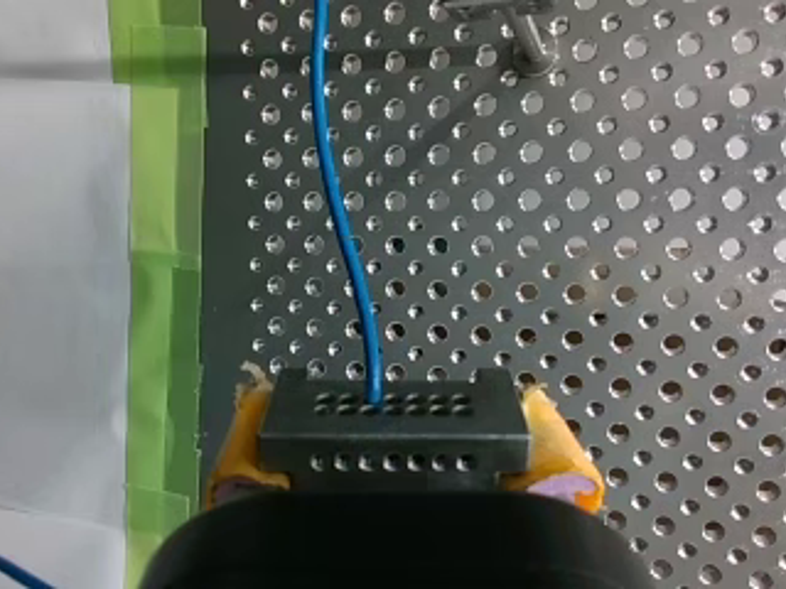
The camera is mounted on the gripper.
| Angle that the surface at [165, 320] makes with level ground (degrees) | 1 deg |
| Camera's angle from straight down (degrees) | 17 deg |
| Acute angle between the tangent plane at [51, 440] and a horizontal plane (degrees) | 7 deg |
